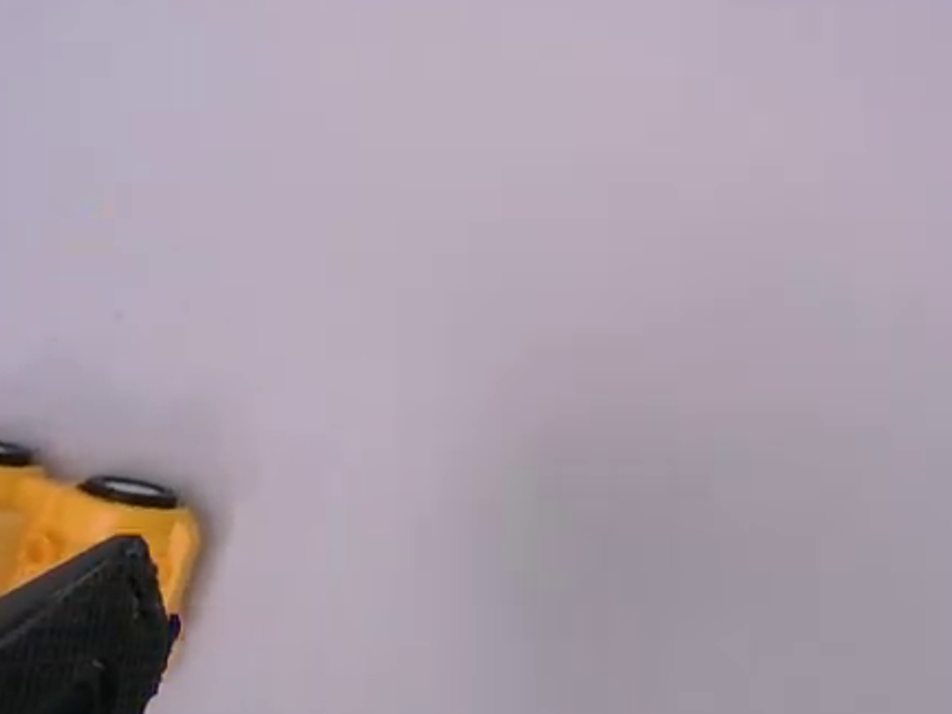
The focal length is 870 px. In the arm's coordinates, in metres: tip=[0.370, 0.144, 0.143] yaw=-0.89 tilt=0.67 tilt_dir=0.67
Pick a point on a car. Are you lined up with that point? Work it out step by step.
Car: at (29, 547)
Where the gripper would land, going straight down: (577, 500)
Gap right in the image ≈ -0.155 m
Gap up in the image ≈ -0.012 m
Image right, in the arm's axes = (cos(yaw), sin(yaw)) = (cos(-0.89), sin(-0.89)) = (0.629, -0.777)
Image up, in the arm's axes = (-sin(yaw), cos(yaw)) = (0.777, 0.629)
Move = gap right × image right + gap up × image up = -0.155 × (0.629, -0.777) + (-0.012) × (0.777, 0.629) = (-0.107, 0.113) m
New position = tip + move = (0.370, 0.144) + (-0.107, 0.113) = (0.263, 0.257) m
Distance to move = √((-0.107)² + 0.113²) = 0.156 m
Lined up (within 0.02 m)? 0.156 ≥ 0.02, so no
